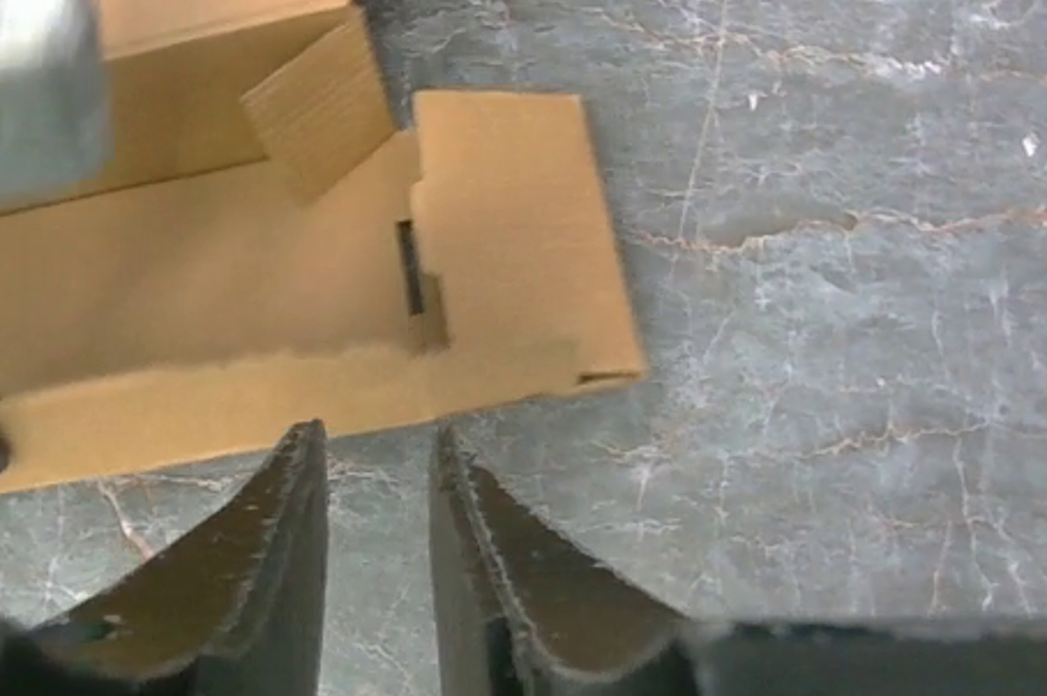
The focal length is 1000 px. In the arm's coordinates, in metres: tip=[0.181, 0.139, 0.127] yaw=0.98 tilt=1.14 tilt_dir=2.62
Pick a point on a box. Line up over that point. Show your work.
Box: pixel (328, 263)
Going straight down, the gripper lands at: (452, 504)
Error right in the picture ≈ -0.033 m
Error up in the picture ≈ 0.068 m
Picture right, in the arm's axes = (cos(yaw), sin(yaw)) = (cos(0.98), sin(0.98)) = (0.557, 0.830)
Picture up, in the arm's axes = (-sin(yaw), cos(yaw)) = (-0.830, 0.557)
Move = error right × picture right + error up × picture up = -0.033 × (0.557, 0.830) + 0.068 × (-0.830, 0.557) = (-0.075, 0.010) m
Target = tip + move = (0.181, 0.139) + (-0.075, 0.010) = (0.106, 0.149) m
Length of the move = √((-0.075)² + 0.010²) = 0.076 m
Lined up already (within 0.02 m)? 0.076 ≥ 0.02, so no
